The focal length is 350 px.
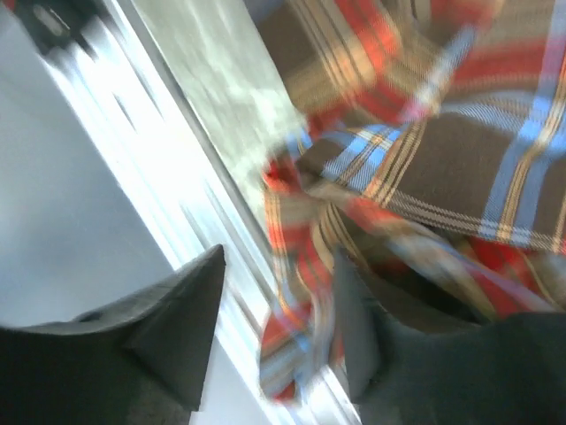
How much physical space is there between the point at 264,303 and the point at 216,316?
0.543 feet

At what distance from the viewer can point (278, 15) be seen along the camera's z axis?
211 mm

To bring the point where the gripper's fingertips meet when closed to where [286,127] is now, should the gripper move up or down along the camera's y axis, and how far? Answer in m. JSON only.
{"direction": "up", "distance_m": 0.074}

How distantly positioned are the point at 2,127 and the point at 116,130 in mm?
143

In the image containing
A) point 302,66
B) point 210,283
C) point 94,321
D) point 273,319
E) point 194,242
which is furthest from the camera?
point 194,242

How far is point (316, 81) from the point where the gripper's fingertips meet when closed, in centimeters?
12.1

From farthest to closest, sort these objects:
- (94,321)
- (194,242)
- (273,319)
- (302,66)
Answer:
(194,242) > (273,319) > (302,66) > (94,321)

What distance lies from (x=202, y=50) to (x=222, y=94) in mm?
32

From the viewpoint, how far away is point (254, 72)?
0.230 m

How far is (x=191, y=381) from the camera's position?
95 millimetres

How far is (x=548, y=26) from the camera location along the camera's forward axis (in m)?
0.166

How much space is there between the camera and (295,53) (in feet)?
0.700

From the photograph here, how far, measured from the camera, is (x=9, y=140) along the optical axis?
33.3cm

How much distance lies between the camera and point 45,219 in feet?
1.150

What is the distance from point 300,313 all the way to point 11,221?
13.11 inches

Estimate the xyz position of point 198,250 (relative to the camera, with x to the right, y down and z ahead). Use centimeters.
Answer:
(-7.7, 3.3, 29.4)

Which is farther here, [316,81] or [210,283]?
[316,81]

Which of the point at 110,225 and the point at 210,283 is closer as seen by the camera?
the point at 210,283

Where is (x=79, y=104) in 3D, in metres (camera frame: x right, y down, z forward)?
(-0.176, -0.088, 0.287)

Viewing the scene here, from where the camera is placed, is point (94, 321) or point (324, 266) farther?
point (324, 266)

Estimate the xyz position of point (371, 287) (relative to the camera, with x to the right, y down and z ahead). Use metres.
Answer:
(0.022, 0.021, 0.096)

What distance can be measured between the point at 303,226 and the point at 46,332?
0.629 feet

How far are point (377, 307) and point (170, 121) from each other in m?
0.231

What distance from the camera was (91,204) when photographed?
32.2 centimetres

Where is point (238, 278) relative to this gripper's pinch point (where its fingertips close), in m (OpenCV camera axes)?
(-0.038, 0.038, 0.140)

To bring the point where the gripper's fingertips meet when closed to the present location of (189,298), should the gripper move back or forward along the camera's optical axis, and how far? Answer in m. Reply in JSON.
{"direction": "back", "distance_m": 0.056}

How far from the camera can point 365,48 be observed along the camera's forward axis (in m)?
0.199
